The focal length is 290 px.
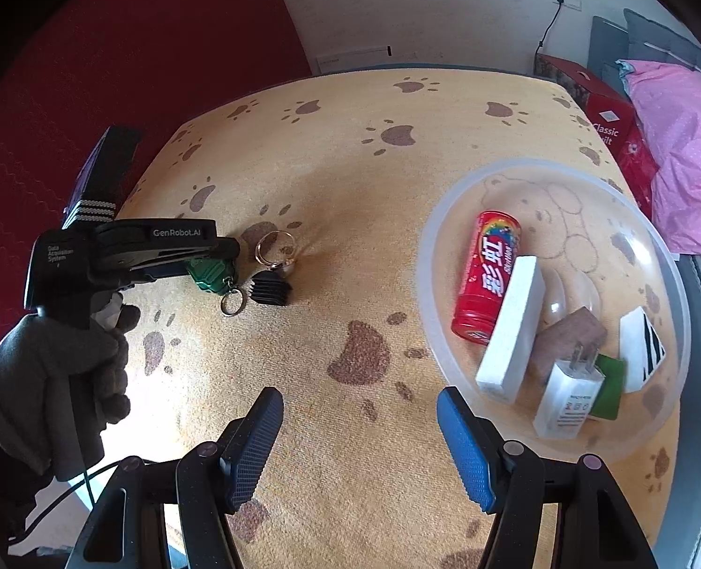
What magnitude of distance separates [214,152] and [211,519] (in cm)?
45.5

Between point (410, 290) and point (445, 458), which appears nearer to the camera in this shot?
point (445, 458)

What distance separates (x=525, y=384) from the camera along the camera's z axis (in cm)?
15.0

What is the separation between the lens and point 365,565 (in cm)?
11.8

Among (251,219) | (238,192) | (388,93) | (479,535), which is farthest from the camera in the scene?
(388,93)

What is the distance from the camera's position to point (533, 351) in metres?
0.143

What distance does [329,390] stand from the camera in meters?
0.180

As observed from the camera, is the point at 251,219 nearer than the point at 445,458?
No

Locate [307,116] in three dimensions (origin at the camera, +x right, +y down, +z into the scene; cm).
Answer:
(-6.1, -23.4, 34.9)

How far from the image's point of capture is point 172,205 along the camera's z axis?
1.116 feet

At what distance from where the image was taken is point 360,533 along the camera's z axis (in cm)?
13.1

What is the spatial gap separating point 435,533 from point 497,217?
0.211 meters

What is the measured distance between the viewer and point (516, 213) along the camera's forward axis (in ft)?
0.682

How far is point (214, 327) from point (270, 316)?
5.7 cm

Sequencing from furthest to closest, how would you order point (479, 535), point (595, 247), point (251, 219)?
1. point (251, 219)
2. point (595, 247)
3. point (479, 535)

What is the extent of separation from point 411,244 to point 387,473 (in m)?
0.162

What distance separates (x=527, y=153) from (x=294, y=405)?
0.317 m

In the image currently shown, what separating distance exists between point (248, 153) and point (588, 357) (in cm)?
40.9

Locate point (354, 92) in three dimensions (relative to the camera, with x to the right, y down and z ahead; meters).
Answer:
(0.003, -0.283, 0.356)

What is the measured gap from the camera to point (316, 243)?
23.8 cm

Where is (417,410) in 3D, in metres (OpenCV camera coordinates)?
(0.041, 0.077, 0.162)

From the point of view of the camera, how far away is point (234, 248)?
0.236m

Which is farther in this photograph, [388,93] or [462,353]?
[388,93]
